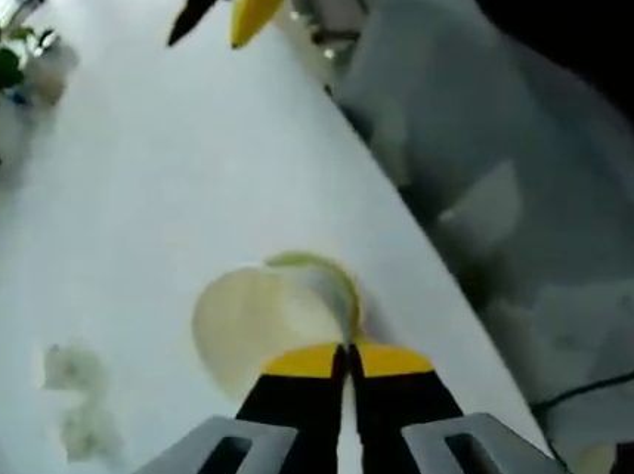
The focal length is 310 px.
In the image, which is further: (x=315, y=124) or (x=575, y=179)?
(x=315, y=124)

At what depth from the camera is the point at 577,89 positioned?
12.9 cm

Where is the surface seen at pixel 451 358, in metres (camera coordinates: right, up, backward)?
(0.109, -0.103, -0.232)

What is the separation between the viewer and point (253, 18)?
6.05 inches

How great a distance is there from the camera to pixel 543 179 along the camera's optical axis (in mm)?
182

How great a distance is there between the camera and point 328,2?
2.688 ft

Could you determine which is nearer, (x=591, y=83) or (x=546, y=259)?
(x=591, y=83)

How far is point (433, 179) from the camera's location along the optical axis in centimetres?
26.6

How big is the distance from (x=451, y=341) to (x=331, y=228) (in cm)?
14.2

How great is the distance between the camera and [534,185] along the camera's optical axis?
19.1cm

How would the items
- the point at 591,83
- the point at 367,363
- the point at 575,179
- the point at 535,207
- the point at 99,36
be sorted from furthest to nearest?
the point at 99,36
the point at 535,207
the point at 575,179
the point at 591,83
the point at 367,363

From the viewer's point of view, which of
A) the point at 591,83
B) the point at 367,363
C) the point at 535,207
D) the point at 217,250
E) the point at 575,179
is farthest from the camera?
the point at 217,250

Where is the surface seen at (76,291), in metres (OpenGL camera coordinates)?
(-0.303, -0.075, -0.306)

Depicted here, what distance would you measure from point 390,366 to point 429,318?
167 mm

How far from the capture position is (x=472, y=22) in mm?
162

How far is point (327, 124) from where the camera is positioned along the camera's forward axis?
0.976 feet

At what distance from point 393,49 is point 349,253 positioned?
0.584 ft

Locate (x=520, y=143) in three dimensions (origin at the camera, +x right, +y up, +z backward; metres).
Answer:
(0.146, 0.065, -0.185)

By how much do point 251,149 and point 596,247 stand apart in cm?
31.6

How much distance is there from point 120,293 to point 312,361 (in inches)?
11.45

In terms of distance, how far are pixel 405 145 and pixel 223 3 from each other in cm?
38.7

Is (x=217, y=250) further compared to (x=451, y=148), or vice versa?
(x=217, y=250)

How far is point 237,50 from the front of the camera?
0.347 m
